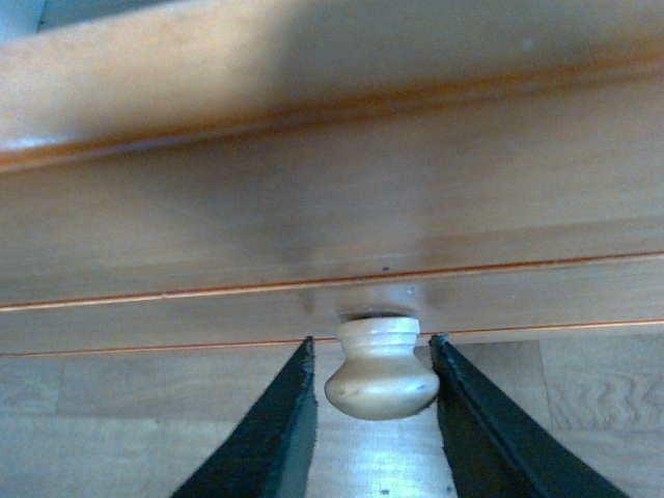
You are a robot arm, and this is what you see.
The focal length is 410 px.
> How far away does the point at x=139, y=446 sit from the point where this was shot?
42.9 cm
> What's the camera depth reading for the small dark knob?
not found
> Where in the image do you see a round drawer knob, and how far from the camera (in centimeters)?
x=380, y=370, 8.6 cm
